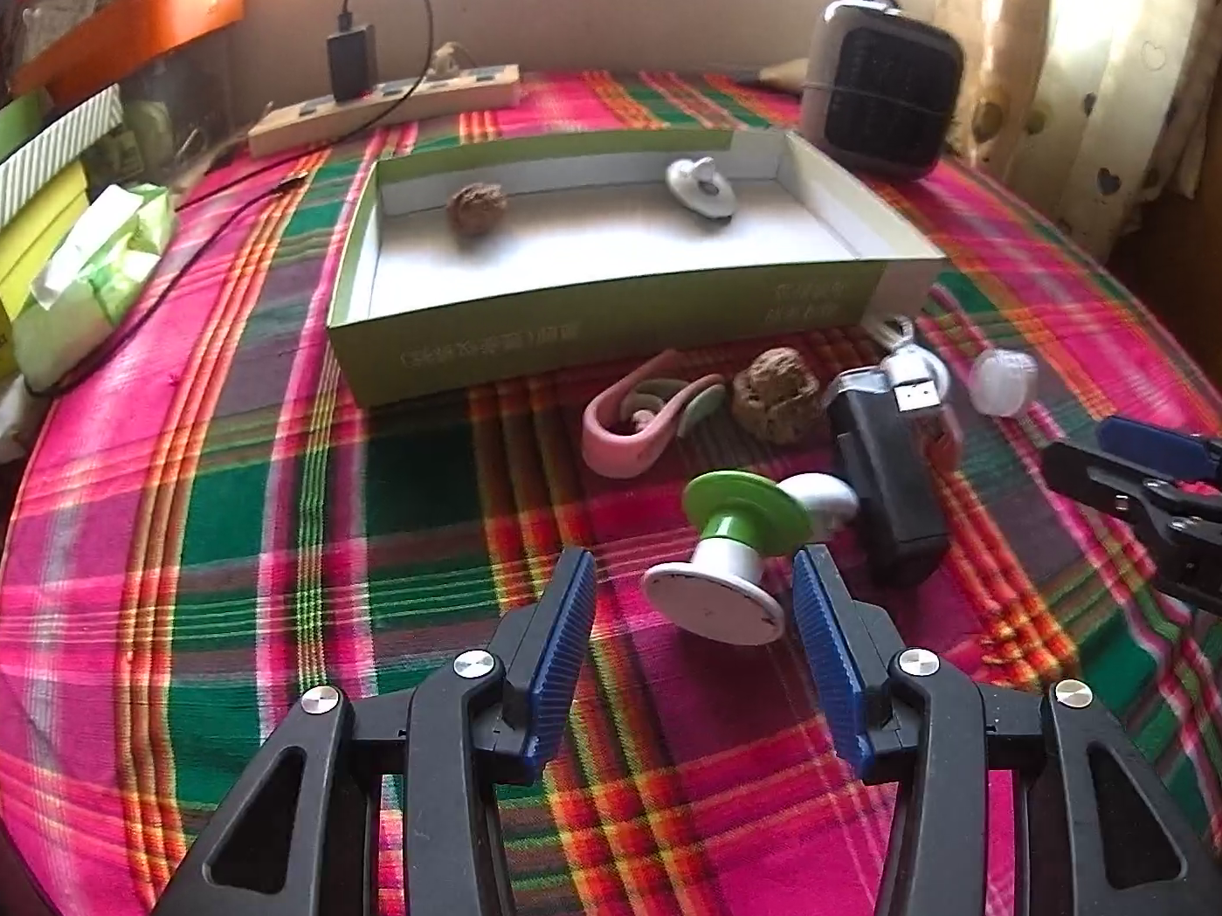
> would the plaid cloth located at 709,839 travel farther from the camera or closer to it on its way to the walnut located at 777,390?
farther
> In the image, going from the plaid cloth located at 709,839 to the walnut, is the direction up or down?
up
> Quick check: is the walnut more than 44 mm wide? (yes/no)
no
